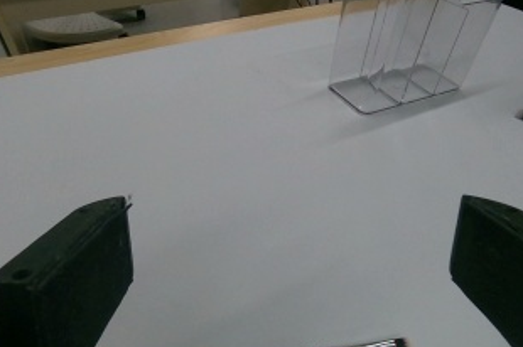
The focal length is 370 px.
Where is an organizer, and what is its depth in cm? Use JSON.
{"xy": [410, 31], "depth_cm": 27.7}
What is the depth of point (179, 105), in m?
0.326
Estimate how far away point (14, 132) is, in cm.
28.9
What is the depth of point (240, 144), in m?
0.289
